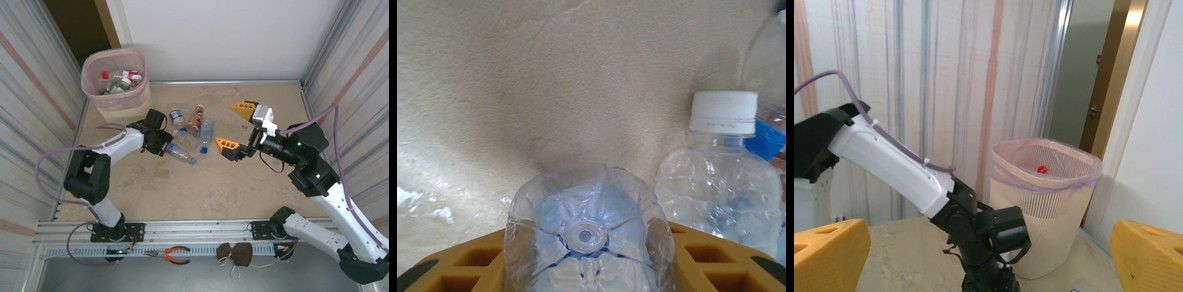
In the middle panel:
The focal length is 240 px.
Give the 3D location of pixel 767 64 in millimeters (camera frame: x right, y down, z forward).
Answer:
(98, -44, 128)

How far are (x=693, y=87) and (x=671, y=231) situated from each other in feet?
0.28

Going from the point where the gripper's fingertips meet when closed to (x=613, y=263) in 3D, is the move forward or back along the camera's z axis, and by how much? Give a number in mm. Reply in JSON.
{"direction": "back", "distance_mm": 31}

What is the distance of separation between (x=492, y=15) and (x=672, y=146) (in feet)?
0.39

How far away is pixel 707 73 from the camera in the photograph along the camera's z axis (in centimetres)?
13.3

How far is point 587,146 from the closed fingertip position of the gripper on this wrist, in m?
0.04

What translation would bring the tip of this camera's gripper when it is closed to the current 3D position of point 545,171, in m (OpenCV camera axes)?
(-0.023, -0.020, 0.027)

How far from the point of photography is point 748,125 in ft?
0.38

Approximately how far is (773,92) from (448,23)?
0.514ft

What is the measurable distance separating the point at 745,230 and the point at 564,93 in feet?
0.36

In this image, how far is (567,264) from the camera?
0.06 metres

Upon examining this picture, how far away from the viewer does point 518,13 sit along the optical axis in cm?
8.5

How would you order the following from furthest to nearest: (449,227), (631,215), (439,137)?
(449,227) > (439,137) > (631,215)

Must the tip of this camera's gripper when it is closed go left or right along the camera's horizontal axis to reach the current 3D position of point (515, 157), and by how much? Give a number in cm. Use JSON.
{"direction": "left", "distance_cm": 3.5}

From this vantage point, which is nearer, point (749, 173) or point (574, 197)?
point (574, 197)

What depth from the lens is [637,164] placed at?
144 mm

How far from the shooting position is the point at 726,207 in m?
0.12

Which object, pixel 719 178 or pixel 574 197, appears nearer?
pixel 574 197

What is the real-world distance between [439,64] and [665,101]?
0.11 meters

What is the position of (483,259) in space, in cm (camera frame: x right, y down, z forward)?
(-3.3, 3.6, 7.3)

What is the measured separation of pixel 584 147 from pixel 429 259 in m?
0.08

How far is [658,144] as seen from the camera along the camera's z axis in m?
0.14

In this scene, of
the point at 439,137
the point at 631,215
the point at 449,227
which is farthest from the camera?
the point at 449,227

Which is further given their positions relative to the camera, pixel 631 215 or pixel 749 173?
pixel 749 173

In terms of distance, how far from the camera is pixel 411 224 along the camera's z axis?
10.6cm

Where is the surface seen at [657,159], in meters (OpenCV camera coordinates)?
(0.043, 0.009, 0.149)

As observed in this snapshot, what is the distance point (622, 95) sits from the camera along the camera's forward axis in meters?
0.12
